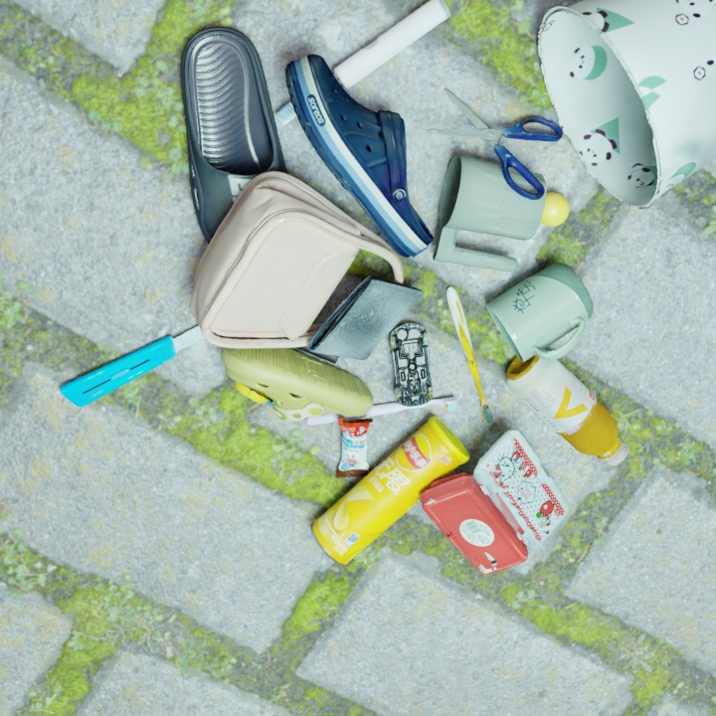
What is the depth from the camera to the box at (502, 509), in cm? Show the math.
Edge pixels: (451, 541), (547, 474)
True size parallel to the image plane ≈ 15.0 cm
Size in the image = sqrt((547 - 451)^2 + (541 - 474)^2) = 117 px
Focal length ≈ 910 px
Distance from the camera = focal length * true size / size in the image = 910 * 15.0 / 117 = 116.7 cm
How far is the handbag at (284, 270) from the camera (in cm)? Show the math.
Edge pixels: (194, 272), (403, 272)
True size parallel to the image plane ≈ 23.5 cm
Size in the image = 403 - 194 = 209 px
Distance from the camera = focal length * true size / size in the image = 910 * 23.5 / 209 = 102.3 cm
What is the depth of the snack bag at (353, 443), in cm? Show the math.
Edge pixels: (354, 418), (352, 477)
True size parallel to the image plane ≈ 7.3 cm
Size in the image = sqrt((354 - 352)^2 + (477 - 418)^2) = 59 px
Distance from the camera = focal length * true size / size in the image = 910 * 7.3 / 59 = 112.6 cm
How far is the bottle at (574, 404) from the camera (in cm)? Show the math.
Edge pixels: (516, 358), (626, 457)
True size parallel to the image plane ≈ 18.7 cm
Size in the image = sqrt((626 - 516)^2 + (457 - 358)^2) = 148 px
Distance from the camera = focal length * true size / size in the image = 910 * 18.7 / 148 = 115.0 cm
